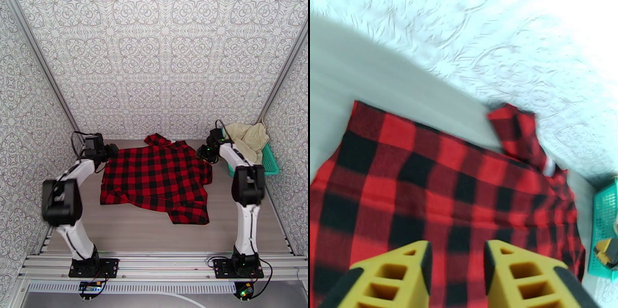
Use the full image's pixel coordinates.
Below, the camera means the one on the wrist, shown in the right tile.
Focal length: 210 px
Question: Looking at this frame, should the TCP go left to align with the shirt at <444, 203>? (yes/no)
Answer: yes

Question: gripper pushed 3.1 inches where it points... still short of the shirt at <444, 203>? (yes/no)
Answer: yes

